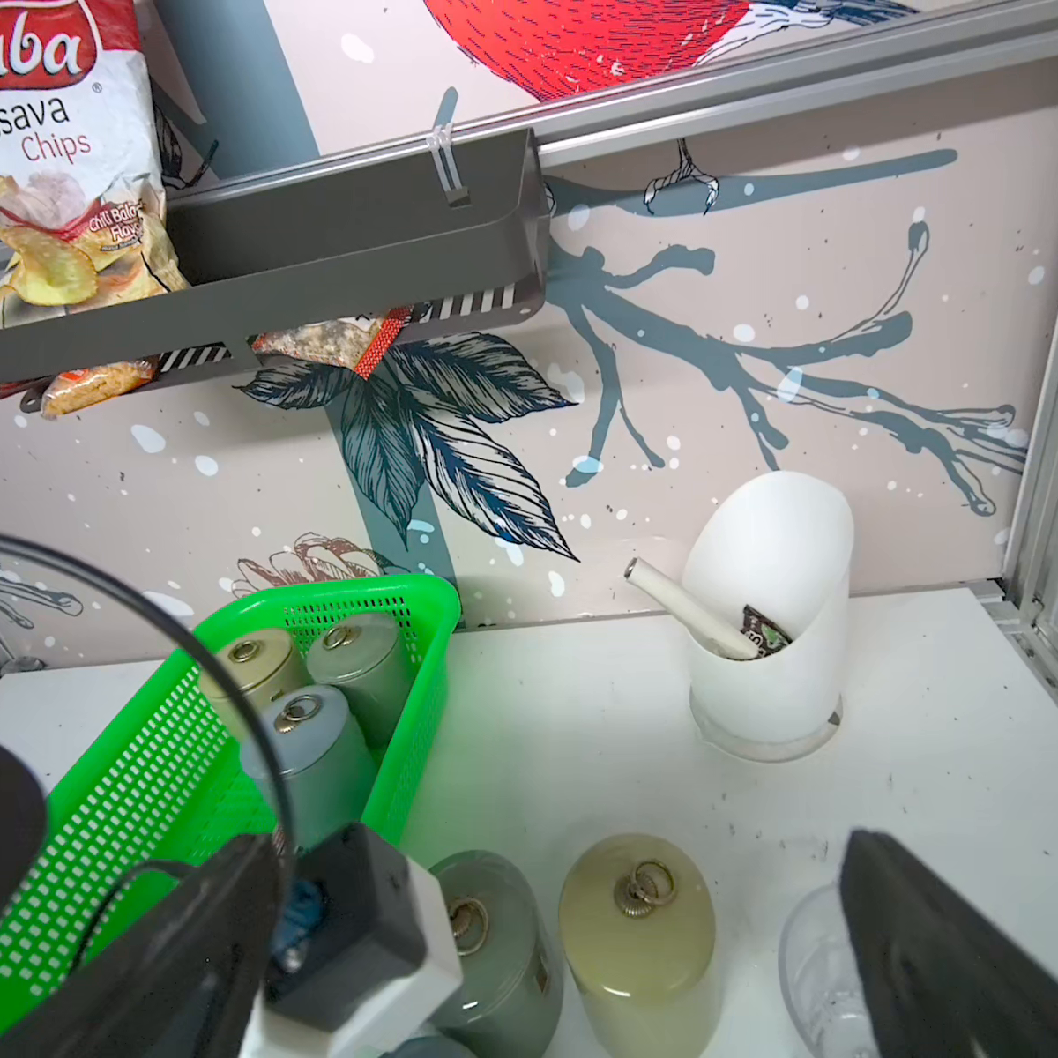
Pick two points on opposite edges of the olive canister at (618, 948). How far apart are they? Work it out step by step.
Physical size ≈ 7.2 cm
Endpoints: (565, 951), (714, 943)
Size in the image = sqrt((714 - 565)^2 + (951 - 943)^2) = 149 px
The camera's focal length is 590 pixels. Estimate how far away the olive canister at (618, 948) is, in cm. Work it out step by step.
Depth = focal length * physical size / size in the image = 590 * 7.2 / 149 = 28.5 cm
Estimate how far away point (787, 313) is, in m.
0.519
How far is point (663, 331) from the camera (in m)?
0.536
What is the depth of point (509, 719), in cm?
53.5
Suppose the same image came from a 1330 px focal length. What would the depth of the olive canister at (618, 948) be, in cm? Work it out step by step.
Depth = focal length * physical size / size in the image = 1330 * 7.2 / 149 = 64.3 cm
